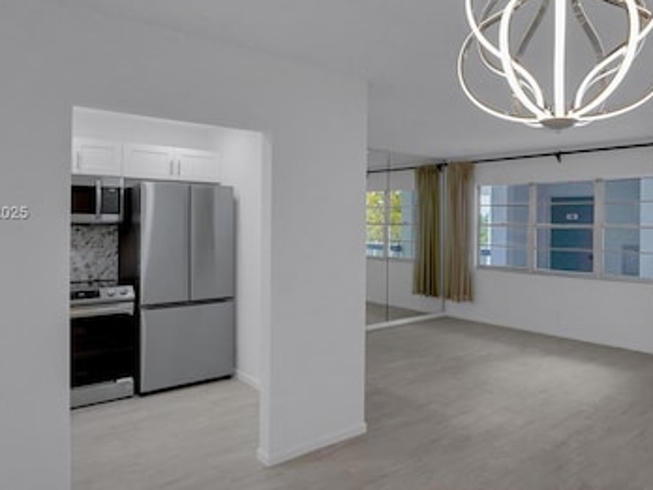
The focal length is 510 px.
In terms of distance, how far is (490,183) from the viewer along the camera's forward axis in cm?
743

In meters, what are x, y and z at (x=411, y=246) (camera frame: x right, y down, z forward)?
(1.49, 0.01, 8.59)

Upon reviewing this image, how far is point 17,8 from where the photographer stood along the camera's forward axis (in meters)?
2.44

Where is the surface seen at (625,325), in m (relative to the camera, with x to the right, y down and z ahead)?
(3.60, 0.96, 5.82)

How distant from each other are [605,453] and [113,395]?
146 inches

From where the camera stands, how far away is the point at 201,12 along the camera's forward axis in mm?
2526

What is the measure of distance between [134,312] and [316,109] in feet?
7.87

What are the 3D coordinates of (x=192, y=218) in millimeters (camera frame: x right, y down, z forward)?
(-1134, -248, 4670)

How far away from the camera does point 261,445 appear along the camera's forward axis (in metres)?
3.35

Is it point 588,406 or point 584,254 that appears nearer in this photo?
point 588,406

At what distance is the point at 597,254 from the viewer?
616 cm

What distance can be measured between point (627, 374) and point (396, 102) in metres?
3.50

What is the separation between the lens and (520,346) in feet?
19.9

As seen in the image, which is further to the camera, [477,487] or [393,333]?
[393,333]

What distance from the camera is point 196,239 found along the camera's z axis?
4706mm

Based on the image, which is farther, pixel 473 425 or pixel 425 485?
pixel 473 425

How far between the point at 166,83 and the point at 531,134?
419cm

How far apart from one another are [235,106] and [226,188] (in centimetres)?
186

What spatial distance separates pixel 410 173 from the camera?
27.9ft

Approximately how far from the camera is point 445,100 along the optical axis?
160 inches

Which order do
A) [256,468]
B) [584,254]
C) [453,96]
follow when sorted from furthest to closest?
[584,254] → [453,96] → [256,468]

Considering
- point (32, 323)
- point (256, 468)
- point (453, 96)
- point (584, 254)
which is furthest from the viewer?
point (584, 254)

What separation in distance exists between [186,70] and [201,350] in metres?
2.71
